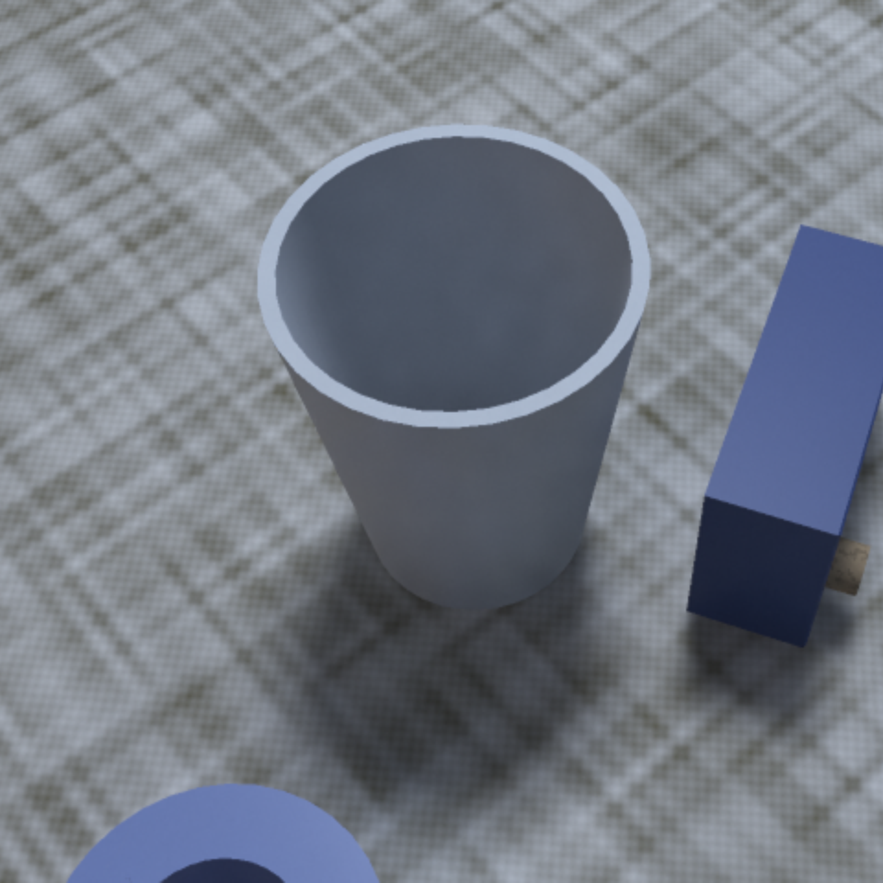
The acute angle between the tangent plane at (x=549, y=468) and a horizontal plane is 83 deg.
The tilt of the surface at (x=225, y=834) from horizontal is 0 deg.
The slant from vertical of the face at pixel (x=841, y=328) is 90 deg.
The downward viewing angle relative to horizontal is 56 deg.
